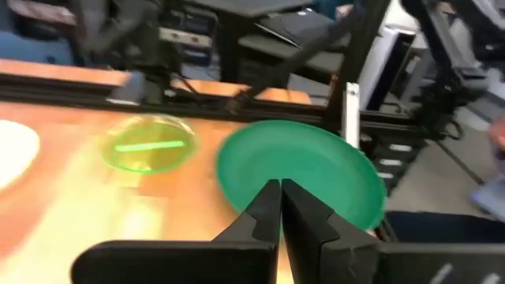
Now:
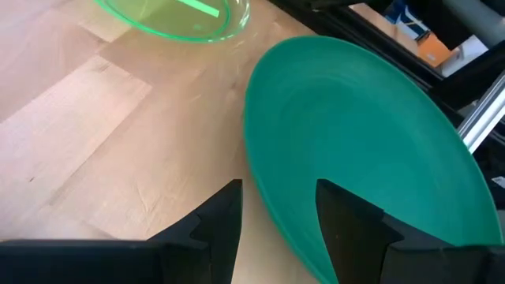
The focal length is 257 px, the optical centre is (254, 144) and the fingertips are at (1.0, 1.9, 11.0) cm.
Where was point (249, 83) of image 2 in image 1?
[217, 170]
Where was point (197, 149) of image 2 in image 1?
[205, 215]
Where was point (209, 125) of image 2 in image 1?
[205, 201]
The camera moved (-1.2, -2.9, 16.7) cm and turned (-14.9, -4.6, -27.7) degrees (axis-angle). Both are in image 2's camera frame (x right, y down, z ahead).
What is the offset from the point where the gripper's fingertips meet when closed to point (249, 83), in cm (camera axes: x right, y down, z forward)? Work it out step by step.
Match in image 1: (217, 170)
Lens distortion: small
Without the rotation = (217, 170) rotated by (14.9, 4.6, 27.7) degrees = (245, 90)
Parallax in y = 90 - 83 = 7 px, too small to triangulate
Estimated depth ~ 18.4 cm
Right of the camera = (x - centre x) * depth / focal length = (249 - 254) * 18.4 / 257 = -0.4 cm
Down from the camera = (y - centre y) * depth / focal length = (83 - 144) * 18.4 / 257 = -4.4 cm
Offset = (right, down, depth) - fingertips = (-0.4, -4.4, 18.4) - (1.0, 1.9, 11.0) = (-1.4, -6.3, 7.4) cm
Between the fingers? no
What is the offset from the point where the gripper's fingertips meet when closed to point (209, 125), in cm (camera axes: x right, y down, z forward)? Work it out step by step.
Match in image 1: (205, 201)
Lens distortion: small, but the shift is too small to rely on once the turn is undone
Estimated depth ~ 19.6 cm
Right of the camera = (x - centre x) * depth / focal length = (209 - 254) * 19.6 / 257 = -3.4 cm
Down from the camera = (y - centre y) * depth / focal length = (125 - 144) * 19.6 / 257 = -1.4 cm
Offset = (right, down, depth) - fingertips = (-3.4, -1.4, 19.6) - (1.0, 1.9, 11.0) = (-4.4, -3.3, 8.6) cm
Between the fingers? no
